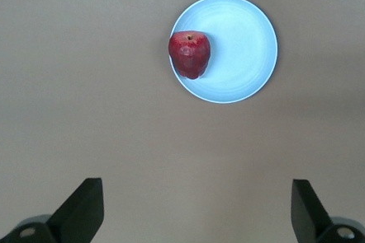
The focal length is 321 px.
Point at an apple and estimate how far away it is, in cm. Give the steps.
Location: (191, 53)
Edges: (189, 31), (189, 78)
Size in pixels = 78 − 31 = 47 px
Real size ≈ 8.4 cm
Depth = focal length × real size ÷ size in pixels = 321 × 8.4 ÷ 47 = 57.4 cm
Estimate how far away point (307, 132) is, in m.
0.63
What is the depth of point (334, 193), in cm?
65.1
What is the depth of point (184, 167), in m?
0.66
